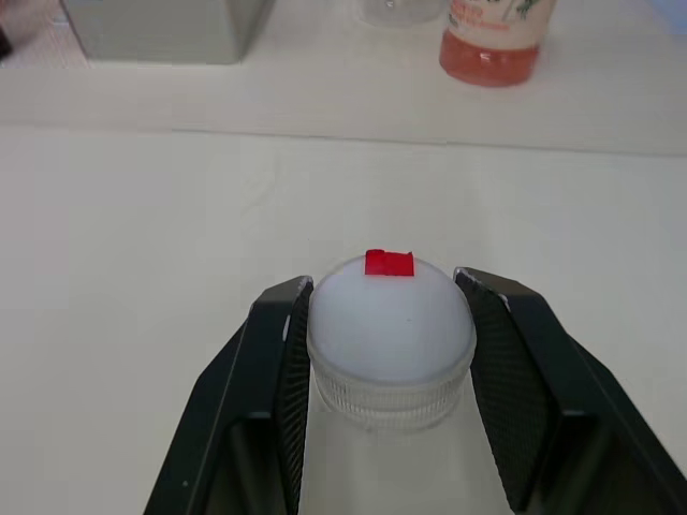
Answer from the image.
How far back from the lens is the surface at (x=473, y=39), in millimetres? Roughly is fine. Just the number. 244
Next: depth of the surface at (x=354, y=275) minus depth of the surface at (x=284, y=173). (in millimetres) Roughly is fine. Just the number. -120
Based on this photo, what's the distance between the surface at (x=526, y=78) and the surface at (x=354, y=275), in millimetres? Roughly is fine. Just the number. 254
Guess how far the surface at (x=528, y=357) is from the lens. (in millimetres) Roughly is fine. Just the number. 63
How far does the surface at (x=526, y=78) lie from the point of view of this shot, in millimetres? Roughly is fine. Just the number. 280
